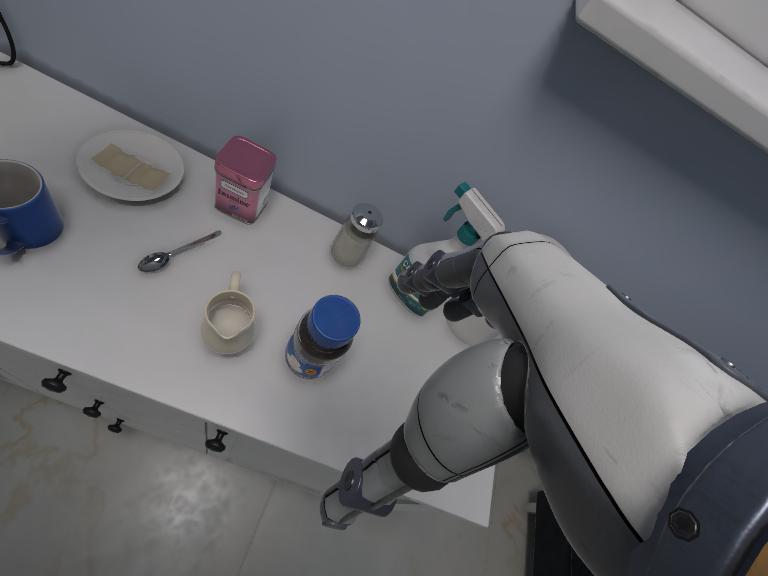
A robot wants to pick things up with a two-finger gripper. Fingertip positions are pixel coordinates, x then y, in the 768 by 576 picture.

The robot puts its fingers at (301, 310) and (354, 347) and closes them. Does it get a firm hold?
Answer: Yes

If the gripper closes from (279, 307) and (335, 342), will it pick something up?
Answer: No

